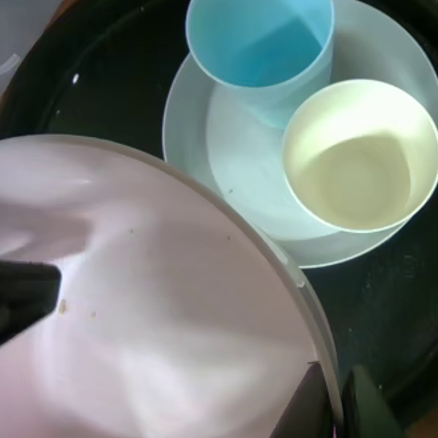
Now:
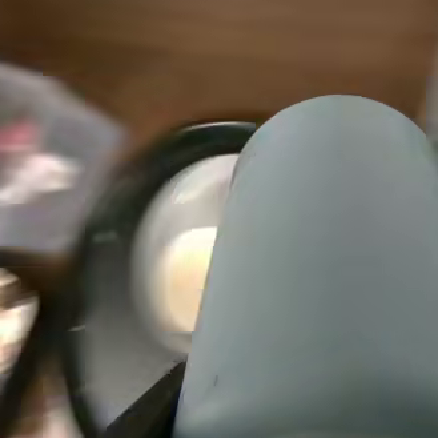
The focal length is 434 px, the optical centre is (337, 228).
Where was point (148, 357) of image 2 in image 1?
hidden
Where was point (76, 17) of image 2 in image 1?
out of view
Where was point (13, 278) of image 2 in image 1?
out of view
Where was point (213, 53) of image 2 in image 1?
out of view
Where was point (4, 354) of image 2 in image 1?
out of view
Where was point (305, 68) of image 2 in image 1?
out of view
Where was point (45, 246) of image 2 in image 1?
out of view
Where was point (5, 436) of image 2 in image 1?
out of view
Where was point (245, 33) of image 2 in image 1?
out of view
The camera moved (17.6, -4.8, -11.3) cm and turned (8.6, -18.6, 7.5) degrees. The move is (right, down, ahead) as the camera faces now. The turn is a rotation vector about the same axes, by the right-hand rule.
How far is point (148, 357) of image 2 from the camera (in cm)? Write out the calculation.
Same point in image 1: hidden, so can't triangulate
Depth ≈ 42.6 cm
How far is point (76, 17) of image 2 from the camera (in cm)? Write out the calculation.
Same point in image 1: out of view, so can't triangulate
Depth ≈ 63.0 cm
